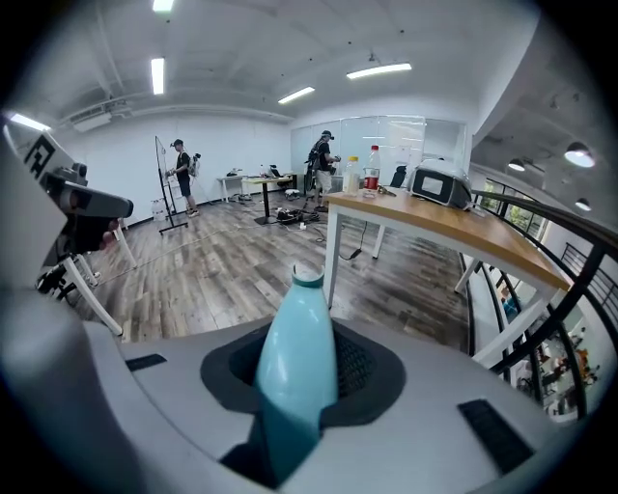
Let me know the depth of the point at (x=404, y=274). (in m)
~1.300 m

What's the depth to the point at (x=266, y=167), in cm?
~472.1 cm

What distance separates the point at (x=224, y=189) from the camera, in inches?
~152.2 in

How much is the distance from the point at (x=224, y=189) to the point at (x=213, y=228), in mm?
~2266 mm

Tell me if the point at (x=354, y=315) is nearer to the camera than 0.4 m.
no

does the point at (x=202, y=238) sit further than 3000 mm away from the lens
no

